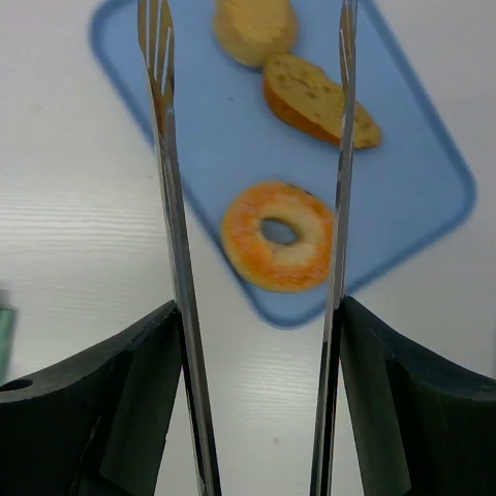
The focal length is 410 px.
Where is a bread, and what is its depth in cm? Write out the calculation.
Location: (254, 30)
Opposite edges: (215, 33), (297, 33)
Apparent size = 297 - 215 = 82 px
Physical size ≈ 6.2 cm
Depth = focal length · physical size / apparent size = 410 · 6.2 / 82 = 31.0 cm
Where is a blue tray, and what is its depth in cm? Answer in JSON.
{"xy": [412, 183], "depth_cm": 34.6}
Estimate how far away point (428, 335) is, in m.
0.353
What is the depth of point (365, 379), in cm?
10.4
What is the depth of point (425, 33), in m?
0.346
